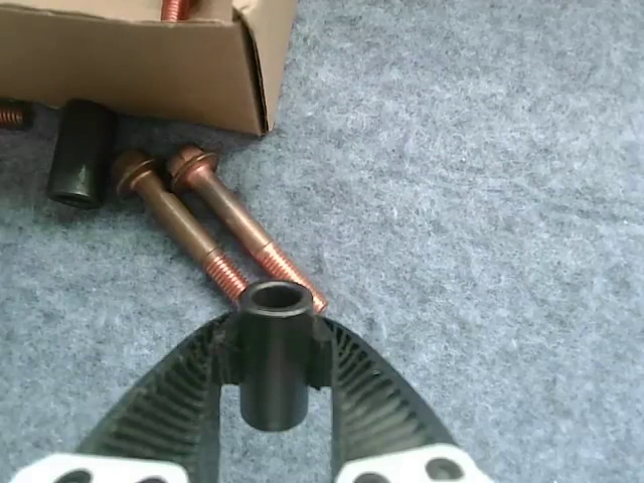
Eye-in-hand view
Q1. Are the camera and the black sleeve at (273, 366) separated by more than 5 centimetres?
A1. yes

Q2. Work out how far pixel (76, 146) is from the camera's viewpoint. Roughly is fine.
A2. about 16 centimetres

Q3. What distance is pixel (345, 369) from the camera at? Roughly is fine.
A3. about 10 centimetres

